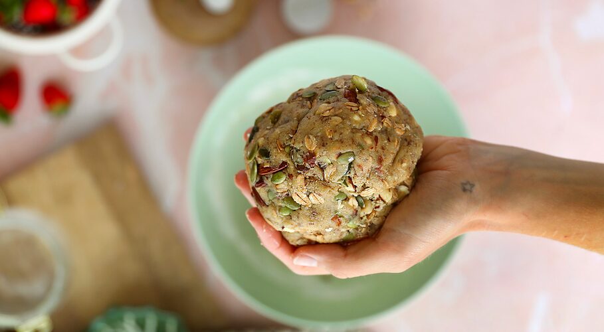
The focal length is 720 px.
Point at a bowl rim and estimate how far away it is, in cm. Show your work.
Pixel: (214, 259)
Edge pixels: (300, 325), (303, 38)
Size in pixels = √((303 - 300)² + (325 - 38)²) = 287 px
True size ≈ 25.2 cm
Depth = focal length × true size / size in pixels = 720 × 25.2 / 287 = 63.2 cm
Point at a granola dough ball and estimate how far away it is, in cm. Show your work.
Pixel: (332, 160)
Edge pixels: (260, 212), (405, 108)
Size in pixels = √((405 - 260)² + (212 - 108)²) = 178 px
True size ≈ 11.6 cm
Depth = focal length × true size / size in pixels = 720 × 11.6 / 178 = 46.9 cm
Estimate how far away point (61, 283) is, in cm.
71.6
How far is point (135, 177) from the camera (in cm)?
72.5
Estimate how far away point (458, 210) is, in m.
0.51
